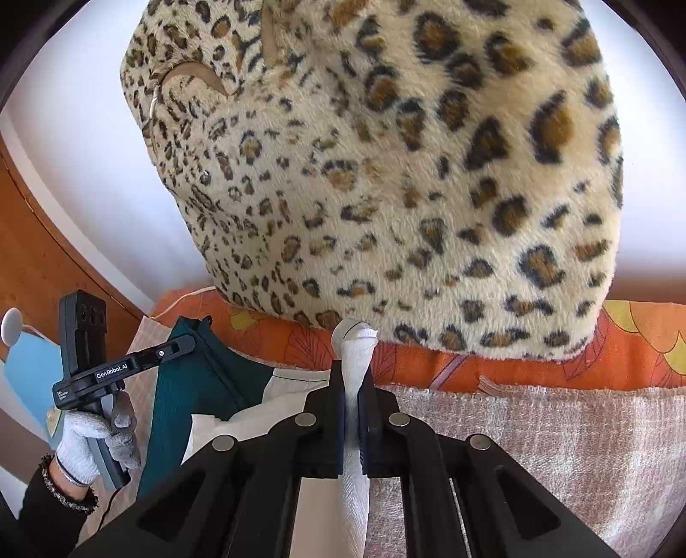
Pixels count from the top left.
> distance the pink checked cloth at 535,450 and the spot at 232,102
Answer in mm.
268 mm
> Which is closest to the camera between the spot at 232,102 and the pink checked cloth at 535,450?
The pink checked cloth at 535,450
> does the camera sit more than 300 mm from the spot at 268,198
Nope
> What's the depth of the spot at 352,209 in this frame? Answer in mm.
138 mm
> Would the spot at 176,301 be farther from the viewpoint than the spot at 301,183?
Yep
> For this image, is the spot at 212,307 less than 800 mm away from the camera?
Yep
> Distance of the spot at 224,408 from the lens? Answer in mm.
198 mm
